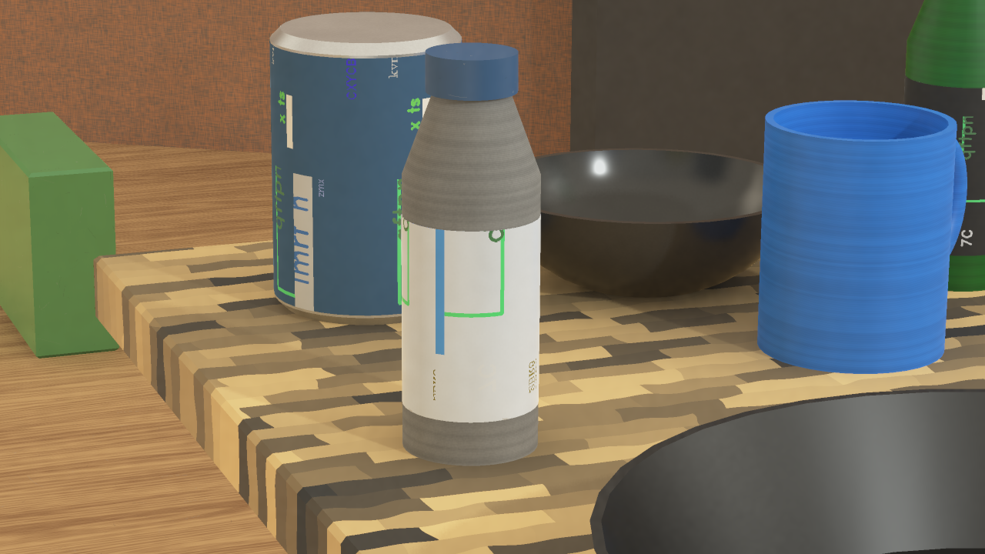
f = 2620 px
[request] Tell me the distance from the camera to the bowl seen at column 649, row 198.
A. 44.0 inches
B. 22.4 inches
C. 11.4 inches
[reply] A.
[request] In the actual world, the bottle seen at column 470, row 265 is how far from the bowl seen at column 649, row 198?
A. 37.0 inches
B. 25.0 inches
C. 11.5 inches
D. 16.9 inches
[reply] C.
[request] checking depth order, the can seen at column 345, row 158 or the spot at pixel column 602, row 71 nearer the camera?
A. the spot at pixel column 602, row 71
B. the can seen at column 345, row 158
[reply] B.
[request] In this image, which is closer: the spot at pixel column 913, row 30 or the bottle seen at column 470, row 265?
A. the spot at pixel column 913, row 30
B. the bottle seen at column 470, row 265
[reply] B.
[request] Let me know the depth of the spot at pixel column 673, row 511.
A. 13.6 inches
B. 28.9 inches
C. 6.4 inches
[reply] B.
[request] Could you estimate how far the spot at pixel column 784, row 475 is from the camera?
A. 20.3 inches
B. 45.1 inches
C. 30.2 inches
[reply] C.
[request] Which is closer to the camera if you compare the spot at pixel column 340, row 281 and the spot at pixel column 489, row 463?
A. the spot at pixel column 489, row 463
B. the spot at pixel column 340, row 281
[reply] A.
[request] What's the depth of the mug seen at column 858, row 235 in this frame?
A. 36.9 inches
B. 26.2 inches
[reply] A.
